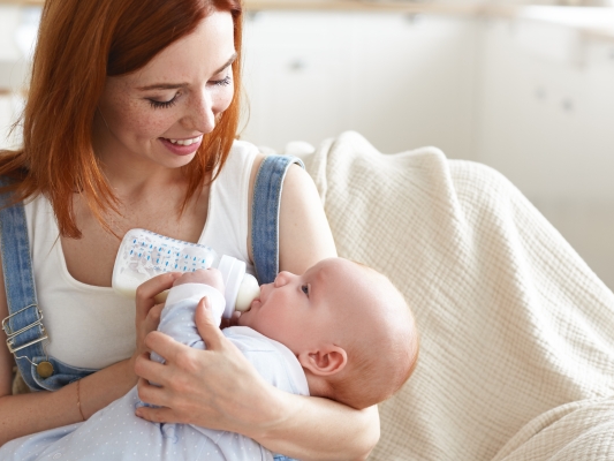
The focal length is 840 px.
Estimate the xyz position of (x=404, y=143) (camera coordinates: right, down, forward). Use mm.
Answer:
(537, -477, 4639)

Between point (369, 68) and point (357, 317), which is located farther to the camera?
point (369, 68)

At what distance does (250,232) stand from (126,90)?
278 millimetres

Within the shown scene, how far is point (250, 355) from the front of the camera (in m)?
1.03

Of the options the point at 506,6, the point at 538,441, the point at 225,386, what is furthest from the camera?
the point at 506,6

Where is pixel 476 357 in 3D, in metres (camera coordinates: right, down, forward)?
(0.28, 0.21, 1.38)

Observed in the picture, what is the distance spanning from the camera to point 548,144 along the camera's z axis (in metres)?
3.78

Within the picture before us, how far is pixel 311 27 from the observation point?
14.5ft

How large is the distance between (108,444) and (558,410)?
0.66 meters

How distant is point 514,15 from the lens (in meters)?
4.10

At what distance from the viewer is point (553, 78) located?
12.1ft

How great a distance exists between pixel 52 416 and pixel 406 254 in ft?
2.04

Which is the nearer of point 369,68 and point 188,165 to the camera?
point 188,165

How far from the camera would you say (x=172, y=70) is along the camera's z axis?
1.10 metres

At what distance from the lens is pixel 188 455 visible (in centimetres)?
103

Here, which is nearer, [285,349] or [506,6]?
[285,349]

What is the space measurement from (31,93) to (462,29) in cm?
359

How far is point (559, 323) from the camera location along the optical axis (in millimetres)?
1397

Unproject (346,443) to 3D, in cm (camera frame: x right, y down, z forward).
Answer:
(5, 28, 113)

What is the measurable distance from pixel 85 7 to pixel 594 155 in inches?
103

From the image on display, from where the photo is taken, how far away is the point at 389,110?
14.9ft

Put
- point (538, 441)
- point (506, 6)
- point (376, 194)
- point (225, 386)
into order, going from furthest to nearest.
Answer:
point (506, 6), point (376, 194), point (538, 441), point (225, 386)

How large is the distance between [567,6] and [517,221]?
10.0ft
